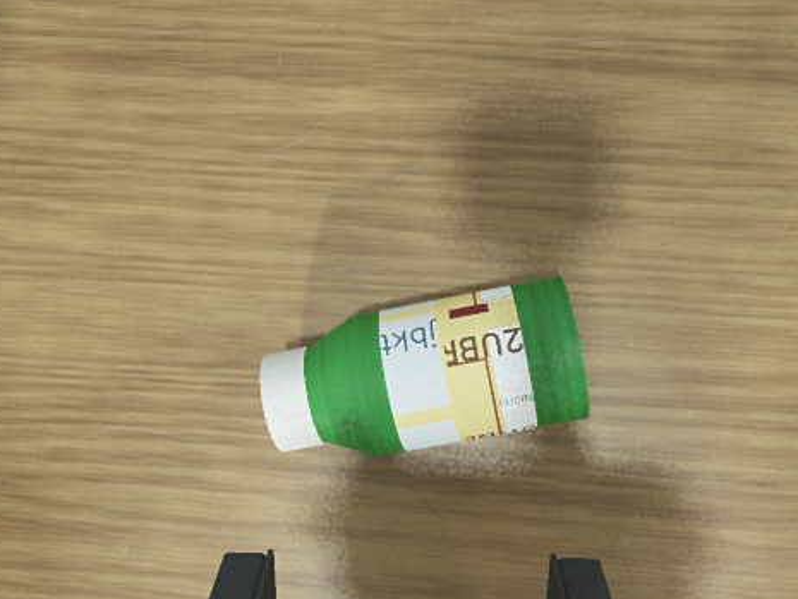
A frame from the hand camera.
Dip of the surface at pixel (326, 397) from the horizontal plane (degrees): 26
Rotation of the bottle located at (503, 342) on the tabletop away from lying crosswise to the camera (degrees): 10
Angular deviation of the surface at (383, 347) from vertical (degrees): 66
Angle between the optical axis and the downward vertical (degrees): 10
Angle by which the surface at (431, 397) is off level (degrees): 21
